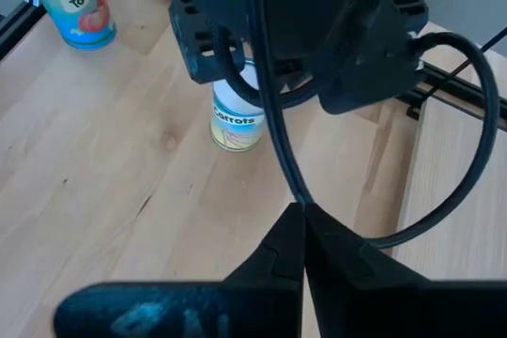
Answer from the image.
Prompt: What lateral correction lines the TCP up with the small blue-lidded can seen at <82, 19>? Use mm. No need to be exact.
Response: left 228 millimetres

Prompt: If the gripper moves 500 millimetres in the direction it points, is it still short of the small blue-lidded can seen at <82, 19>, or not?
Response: no

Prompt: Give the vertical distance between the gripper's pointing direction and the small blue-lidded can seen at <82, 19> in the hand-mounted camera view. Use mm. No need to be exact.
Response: up 93 millimetres

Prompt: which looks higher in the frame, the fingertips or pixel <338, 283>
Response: the fingertips

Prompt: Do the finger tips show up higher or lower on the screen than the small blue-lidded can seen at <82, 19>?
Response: lower

